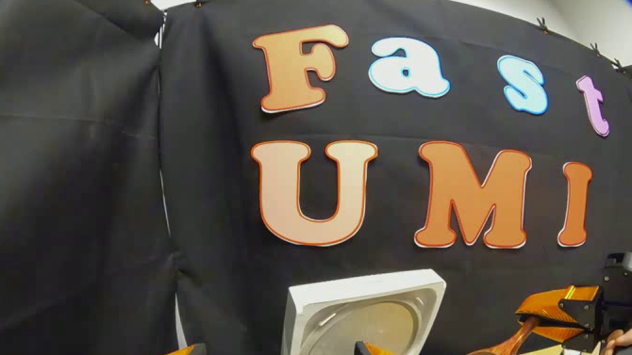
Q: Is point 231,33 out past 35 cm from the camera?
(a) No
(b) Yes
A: (b) Yes
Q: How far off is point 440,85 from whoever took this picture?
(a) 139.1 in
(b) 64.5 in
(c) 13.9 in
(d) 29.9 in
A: (d) 29.9 in
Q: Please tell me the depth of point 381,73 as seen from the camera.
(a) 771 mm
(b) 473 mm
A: (a) 771 mm
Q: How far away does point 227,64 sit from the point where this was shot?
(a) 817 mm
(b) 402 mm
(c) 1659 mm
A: (a) 817 mm
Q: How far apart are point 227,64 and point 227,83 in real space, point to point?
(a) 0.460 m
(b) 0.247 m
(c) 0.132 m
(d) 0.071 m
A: (d) 0.071 m
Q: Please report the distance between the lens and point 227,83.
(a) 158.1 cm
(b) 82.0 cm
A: (b) 82.0 cm
